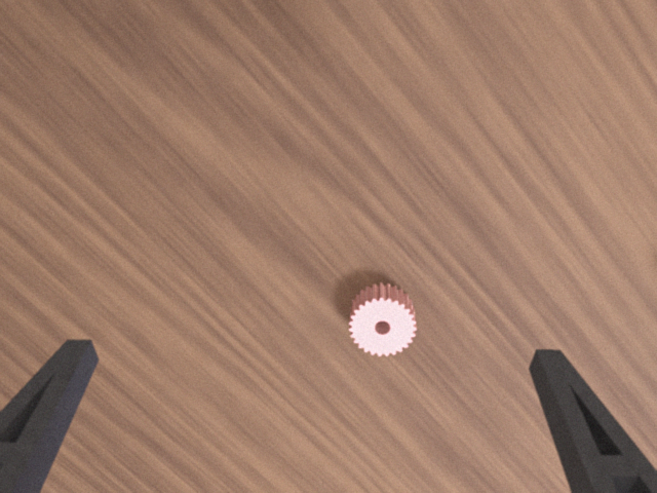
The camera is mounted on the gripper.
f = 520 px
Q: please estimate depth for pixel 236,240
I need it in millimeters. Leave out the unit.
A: 203
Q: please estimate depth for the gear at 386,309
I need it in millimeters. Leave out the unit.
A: 194
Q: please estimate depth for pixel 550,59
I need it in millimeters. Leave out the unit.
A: 169
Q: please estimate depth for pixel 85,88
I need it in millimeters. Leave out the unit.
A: 186
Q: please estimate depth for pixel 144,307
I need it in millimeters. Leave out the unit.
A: 218
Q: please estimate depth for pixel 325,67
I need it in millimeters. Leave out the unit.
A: 176
